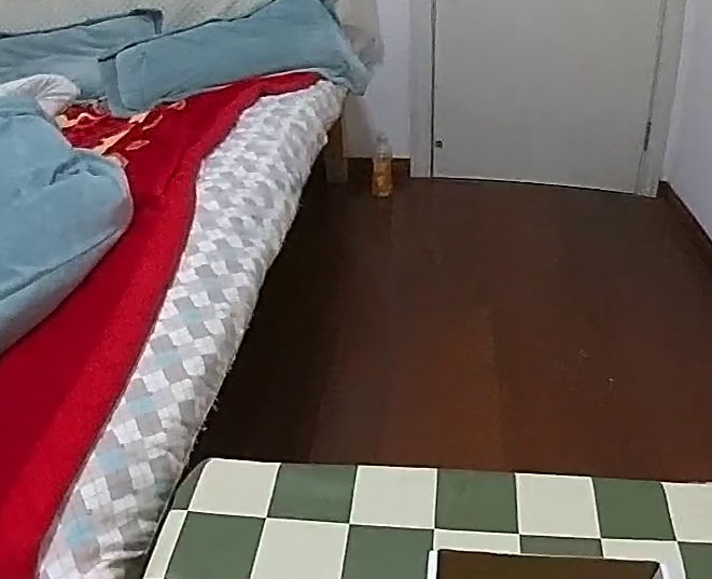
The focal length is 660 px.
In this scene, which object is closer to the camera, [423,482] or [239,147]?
[423,482]

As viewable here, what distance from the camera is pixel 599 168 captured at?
2.38 meters

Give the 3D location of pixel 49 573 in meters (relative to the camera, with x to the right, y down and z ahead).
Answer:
(-0.269, 0.228, 0.485)

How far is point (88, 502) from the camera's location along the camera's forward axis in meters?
0.56

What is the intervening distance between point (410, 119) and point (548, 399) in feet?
4.36

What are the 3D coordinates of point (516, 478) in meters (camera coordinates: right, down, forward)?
(0.154, 0.176, 0.598)

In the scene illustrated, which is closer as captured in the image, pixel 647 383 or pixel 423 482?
pixel 423 482

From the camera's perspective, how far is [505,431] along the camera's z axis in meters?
1.30

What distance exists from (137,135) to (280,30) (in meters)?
0.65

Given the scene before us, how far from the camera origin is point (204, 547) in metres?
0.54

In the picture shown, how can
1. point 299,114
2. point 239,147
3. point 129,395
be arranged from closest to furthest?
point 129,395, point 239,147, point 299,114

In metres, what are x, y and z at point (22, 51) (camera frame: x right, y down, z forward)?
(-1.197, -0.956, 2.125)

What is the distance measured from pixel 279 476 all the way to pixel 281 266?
132.8 centimetres

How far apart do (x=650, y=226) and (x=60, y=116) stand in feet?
6.43

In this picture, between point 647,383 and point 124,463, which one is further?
point 647,383

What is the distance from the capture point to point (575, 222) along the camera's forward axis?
2177 millimetres

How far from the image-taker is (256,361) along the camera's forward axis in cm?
151.8

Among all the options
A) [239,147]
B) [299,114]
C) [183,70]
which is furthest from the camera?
[183,70]

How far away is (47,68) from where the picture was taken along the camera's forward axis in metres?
2.06

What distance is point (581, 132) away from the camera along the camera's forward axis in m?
2.32

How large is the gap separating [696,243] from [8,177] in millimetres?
1995

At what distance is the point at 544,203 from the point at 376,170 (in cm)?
60.3

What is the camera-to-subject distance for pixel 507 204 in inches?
89.74
